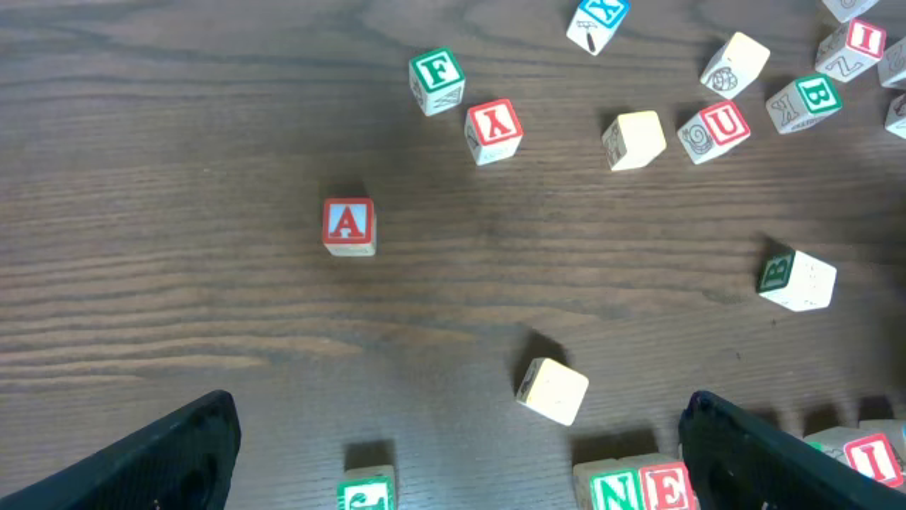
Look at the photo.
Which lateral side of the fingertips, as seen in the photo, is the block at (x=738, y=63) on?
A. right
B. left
A. right
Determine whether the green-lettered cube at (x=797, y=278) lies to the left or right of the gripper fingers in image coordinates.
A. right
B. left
A. right
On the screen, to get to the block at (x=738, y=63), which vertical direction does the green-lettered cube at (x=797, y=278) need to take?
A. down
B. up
B. up
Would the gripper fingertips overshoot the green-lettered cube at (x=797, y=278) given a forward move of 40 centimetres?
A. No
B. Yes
B. Yes
